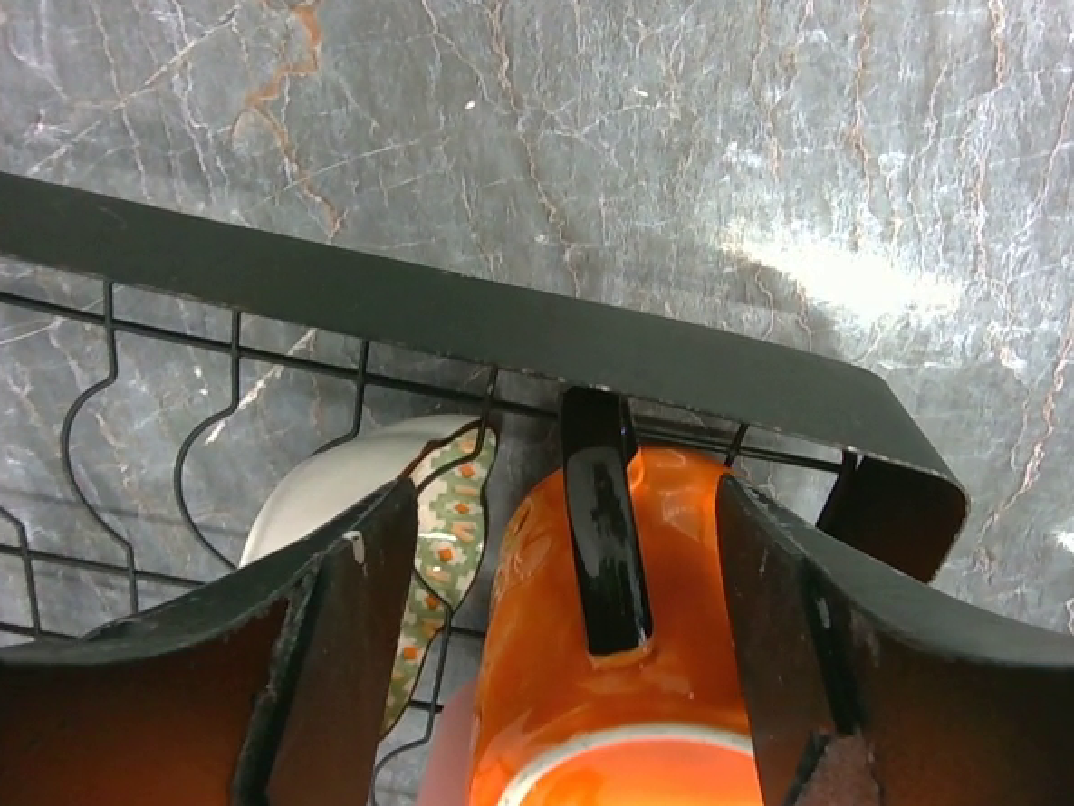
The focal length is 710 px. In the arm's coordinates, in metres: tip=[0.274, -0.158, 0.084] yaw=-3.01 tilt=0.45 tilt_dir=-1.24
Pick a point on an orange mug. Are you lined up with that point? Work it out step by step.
Orange mug: at (609, 705)
Where the gripper would land: (565, 493)
Error right in the picture ≈ 0.011 m
Error up in the picture ≈ -0.025 m
Picture right, in the arm's axes = (cos(yaw), sin(yaw)) = (cos(-3.01), sin(-3.01)) = (-0.991, -0.131)
Picture up, in the arm's axes = (-sin(yaw), cos(yaw)) = (0.131, -0.991)
Move = error right · picture right + error up · picture up = 0.011 · (-0.991, -0.131) + (-0.025) · (0.131, -0.991) = (-0.014, 0.023) m
Target = tip + move = (0.274, -0.158) + (-0.014, 0.023) = (0.260, -0.135) m
Length of the move = √((-0.014)² + 0.023²) = 0.027 m
Lined up (within 0.02 m)? 0.027 ≥ 0.02, so no
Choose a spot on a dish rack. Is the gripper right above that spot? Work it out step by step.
Dish rack: at (230, 283)
Where the gripper would land: (565, 493)
Error right in the picture ≈ -0.069 m
Error up in the picture ≈ 0.041 m
Picture right, in the arm's axes = (cos(yaw), sin(yaw)) = (cos(-3.01), sin(-3.01)) = (-0.991, -0.131)
Picture up, in the arm's axes = (-sin(yaw), cos(yaw)) = (0.131, -0.991)
Move = error right · picture right + error up · picture up = -0.069 · (-0.991, -0.131) + 0.041 · (0.131, -0.991) = (0.074, -0.032) m
Target = tip + move = (0.274, -0.158) + (0.074, -0.032) = (0.348, -0.190) m
Length of the move = √(0.074² + (-0.032)²) = 0.081 m
Lined up (within 0.02 m)? 0.081 ≥ 0.02, so no
